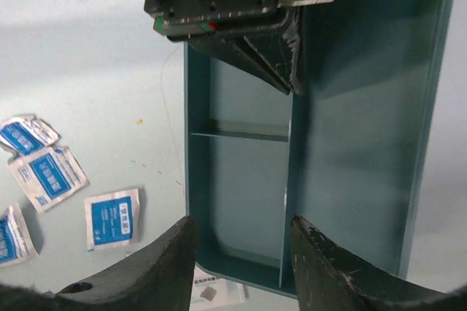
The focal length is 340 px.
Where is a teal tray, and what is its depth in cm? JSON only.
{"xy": [312, 155], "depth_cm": 23.5}
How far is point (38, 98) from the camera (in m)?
0.32
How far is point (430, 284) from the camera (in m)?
0.32
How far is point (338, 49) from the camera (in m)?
0.21
